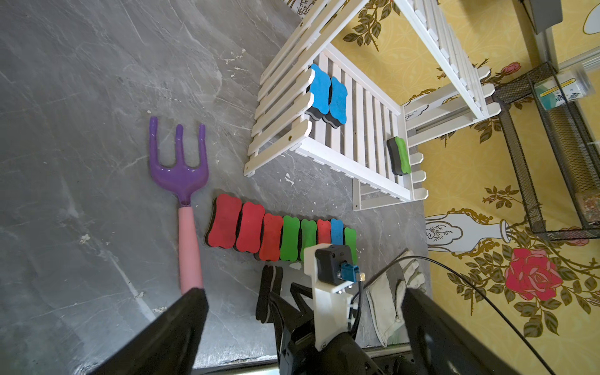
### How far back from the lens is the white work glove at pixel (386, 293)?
51.2 centimeters

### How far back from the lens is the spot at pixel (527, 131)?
66.4 centimeters

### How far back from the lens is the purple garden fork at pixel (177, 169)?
29.2 centimeters

